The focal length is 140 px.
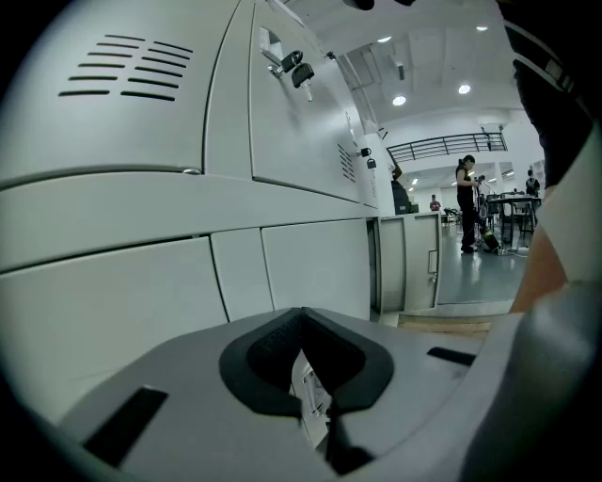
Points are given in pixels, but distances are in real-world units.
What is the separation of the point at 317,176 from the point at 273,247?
10.1 centimetres

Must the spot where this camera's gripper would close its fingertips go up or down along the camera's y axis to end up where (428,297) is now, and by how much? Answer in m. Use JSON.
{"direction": "down", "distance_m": 0.209}

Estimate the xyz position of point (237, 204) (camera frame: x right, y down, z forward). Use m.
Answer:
(-0.036, -0.020, 0.076)

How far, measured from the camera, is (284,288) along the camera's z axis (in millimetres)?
103

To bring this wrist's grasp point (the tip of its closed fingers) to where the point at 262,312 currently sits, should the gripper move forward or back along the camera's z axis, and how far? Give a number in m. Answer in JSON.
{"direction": "back", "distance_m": 0.025}

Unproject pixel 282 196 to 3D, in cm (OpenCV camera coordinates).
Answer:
(-1.4, -3.3, 10.6)

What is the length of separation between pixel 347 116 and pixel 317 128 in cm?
27.4

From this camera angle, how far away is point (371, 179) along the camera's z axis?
1.502ft

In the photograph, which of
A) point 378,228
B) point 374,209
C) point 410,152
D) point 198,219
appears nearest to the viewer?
point 198,219

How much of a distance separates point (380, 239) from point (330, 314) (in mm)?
538

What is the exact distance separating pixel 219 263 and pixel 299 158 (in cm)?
11.5

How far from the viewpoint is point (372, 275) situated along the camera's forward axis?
58.2 cm

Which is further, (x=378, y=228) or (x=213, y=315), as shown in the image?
(x=378, y=228)

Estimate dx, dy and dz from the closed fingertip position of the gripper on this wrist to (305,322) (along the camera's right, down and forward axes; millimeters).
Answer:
(-5, 6, -16)

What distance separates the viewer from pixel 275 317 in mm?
91

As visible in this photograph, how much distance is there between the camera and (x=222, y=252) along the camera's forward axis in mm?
68

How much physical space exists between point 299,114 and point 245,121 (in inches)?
3.48

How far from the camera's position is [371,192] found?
1.402 feet

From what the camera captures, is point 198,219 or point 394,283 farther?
point 394,283

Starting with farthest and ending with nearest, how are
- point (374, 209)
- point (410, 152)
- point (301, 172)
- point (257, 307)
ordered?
point (410, 152) → point (374, 209) → point (301, 172) → point (257, 307)

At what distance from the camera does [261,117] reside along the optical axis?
9.0 centimetres

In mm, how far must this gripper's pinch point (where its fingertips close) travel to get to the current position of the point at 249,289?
54

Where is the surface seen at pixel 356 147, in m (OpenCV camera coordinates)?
(0.157, -0.259, 0.344)

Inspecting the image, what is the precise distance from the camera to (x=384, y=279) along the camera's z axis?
0.556 meters

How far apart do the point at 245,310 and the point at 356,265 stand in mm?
216

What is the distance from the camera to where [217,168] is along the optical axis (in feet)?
0.218

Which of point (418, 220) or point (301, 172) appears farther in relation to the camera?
point (418, 220)
